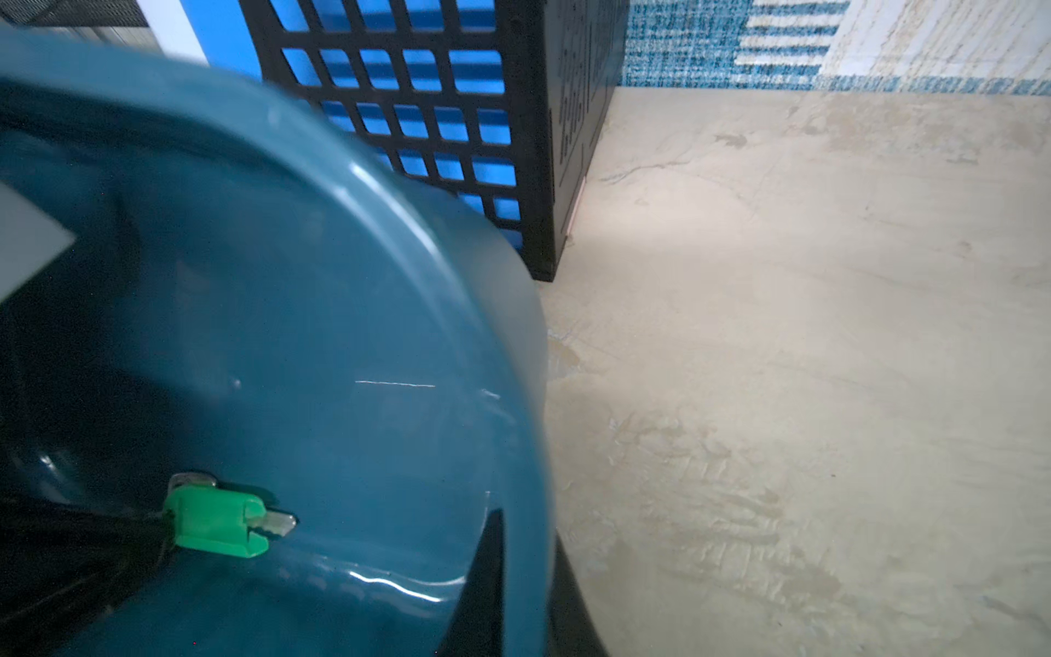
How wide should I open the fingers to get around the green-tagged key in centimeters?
2.4 cm
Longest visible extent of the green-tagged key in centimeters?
4.4 cm
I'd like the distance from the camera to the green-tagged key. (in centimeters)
13.5 cm
